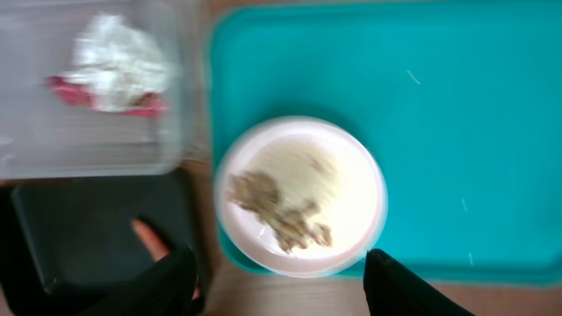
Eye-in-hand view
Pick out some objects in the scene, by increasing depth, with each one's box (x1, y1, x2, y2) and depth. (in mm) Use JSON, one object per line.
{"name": "crumpled foil wrapper", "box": [54, 14, 171, 112], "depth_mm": 279}
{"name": "teal tray", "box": [209, 1, 562, 284], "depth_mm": 299}
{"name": "white bowl", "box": [214, 117, 387, 277], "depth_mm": 328}
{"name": "clear plastic container", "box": [0, 0, 203, 179], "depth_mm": 352}
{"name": "black tray", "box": [0, 170, 209, 308], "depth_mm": 383}

